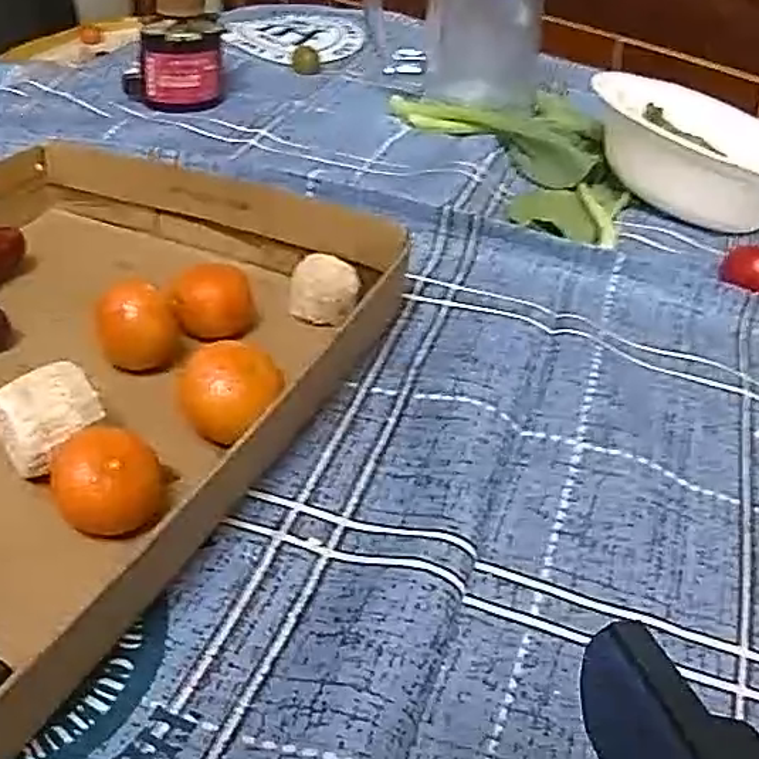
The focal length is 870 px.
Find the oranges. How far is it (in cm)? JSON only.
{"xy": [108, 483], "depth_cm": 25.1}
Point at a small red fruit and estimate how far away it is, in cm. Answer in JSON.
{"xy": [751, 270], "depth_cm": 39.7}
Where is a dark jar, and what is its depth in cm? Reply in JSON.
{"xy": [183, 64], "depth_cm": 55.2}
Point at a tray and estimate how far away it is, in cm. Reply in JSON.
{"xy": [182, 541], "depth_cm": 23.9}
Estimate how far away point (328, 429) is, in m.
0.31
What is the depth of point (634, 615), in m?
0.25
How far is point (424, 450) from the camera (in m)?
0.30
